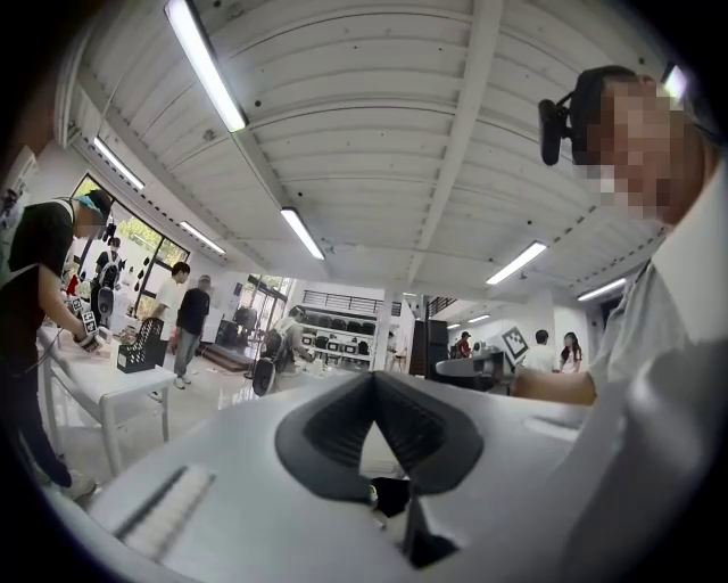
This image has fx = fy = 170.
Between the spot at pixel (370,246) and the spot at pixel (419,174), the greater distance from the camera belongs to the spot at pixel (370,246).
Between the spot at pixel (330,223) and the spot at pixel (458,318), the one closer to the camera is the spot at pixel (330,223).
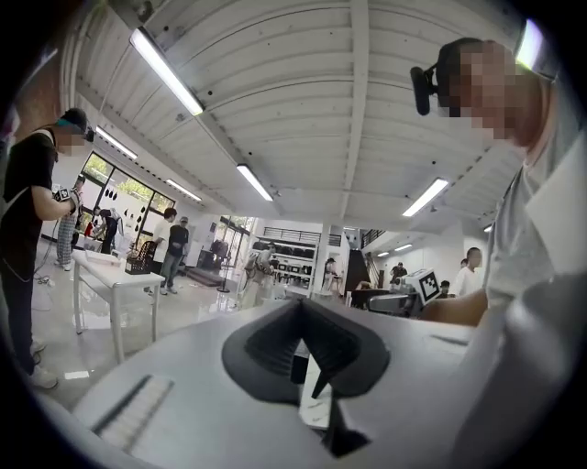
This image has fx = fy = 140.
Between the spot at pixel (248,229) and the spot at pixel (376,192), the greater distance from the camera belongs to the spot at pixel (248,229).
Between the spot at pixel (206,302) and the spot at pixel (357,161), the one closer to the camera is the spot at pixel (357,161).
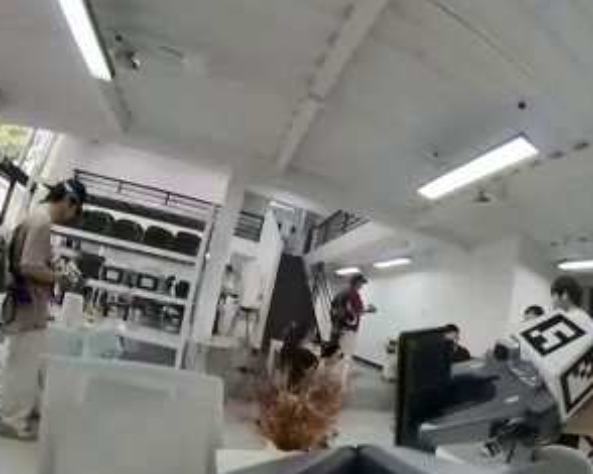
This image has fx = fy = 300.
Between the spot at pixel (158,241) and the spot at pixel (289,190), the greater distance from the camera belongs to the spot at pixel (289,190).
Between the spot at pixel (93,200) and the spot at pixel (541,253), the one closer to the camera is the spot at pixel (93,200).
